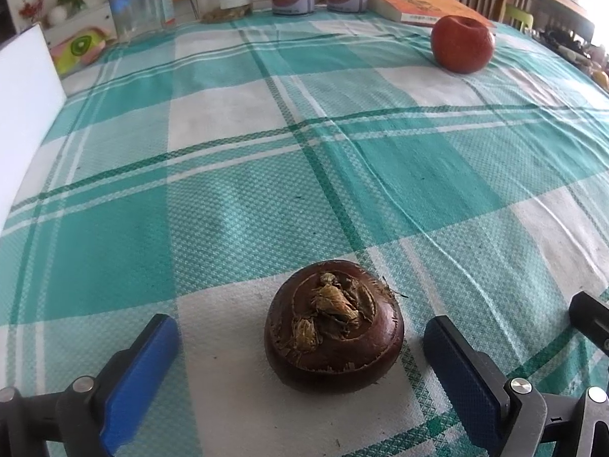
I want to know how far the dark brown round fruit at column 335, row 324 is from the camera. It's 8.9 cm away.
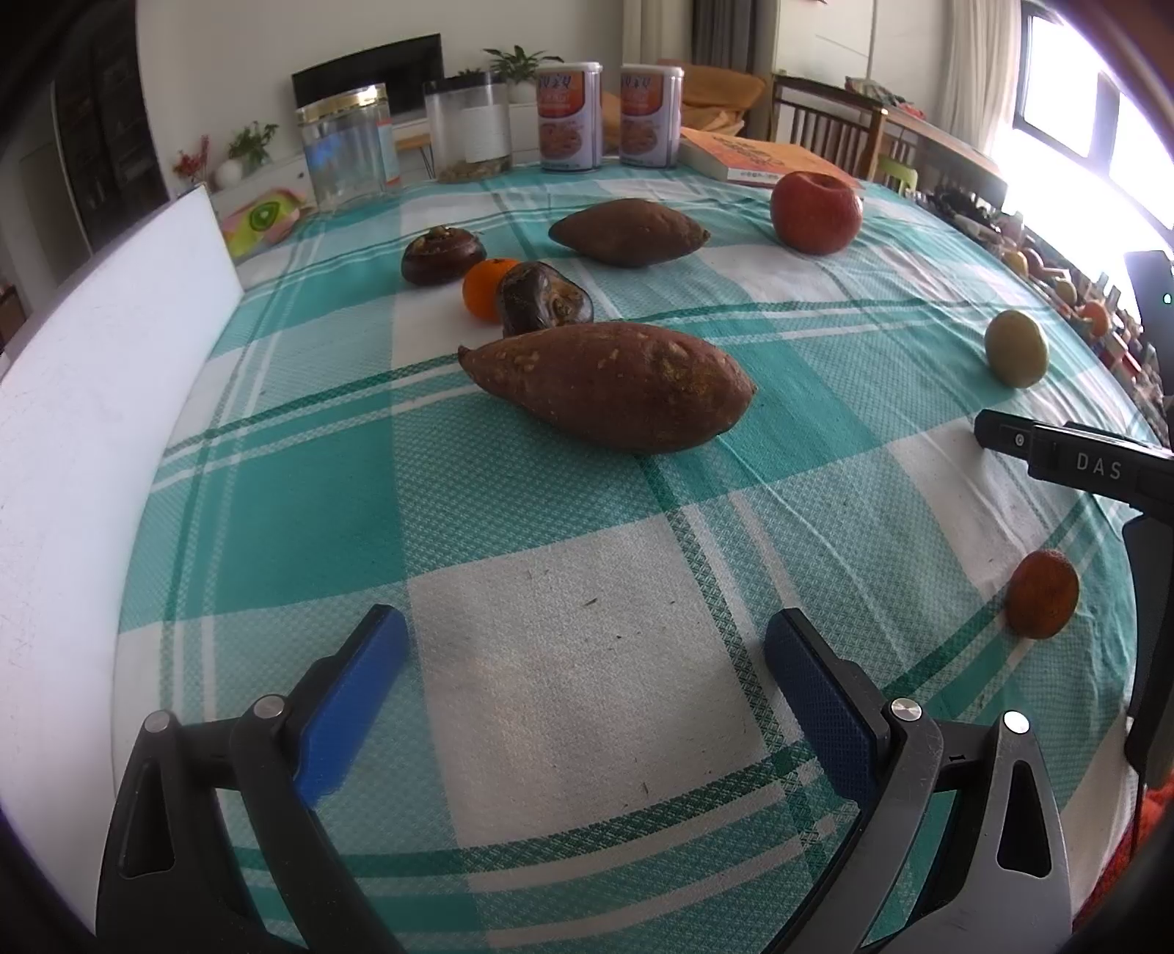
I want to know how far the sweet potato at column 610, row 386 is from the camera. It's 12.6 cm away.
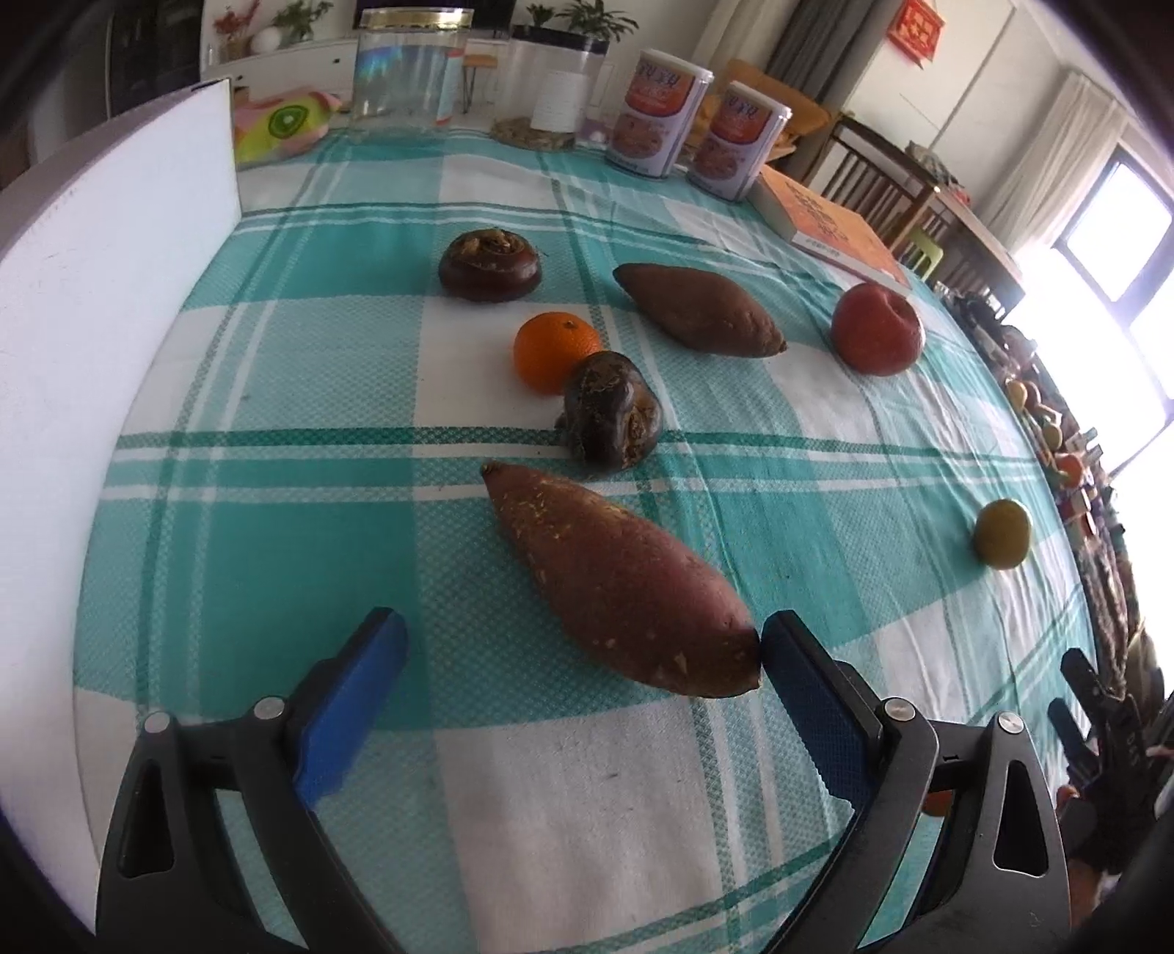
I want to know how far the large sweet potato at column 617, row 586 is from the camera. It's 11.0 cm away.
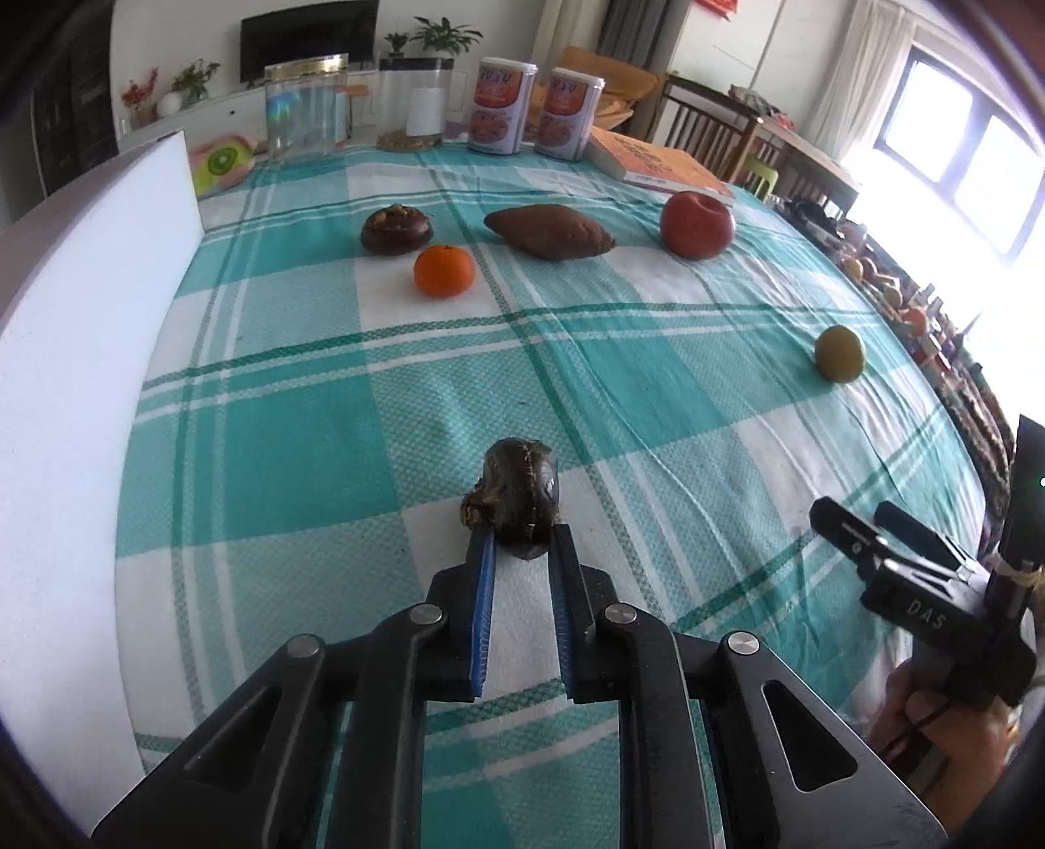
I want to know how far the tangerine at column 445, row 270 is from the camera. It's 20.2 cm away.
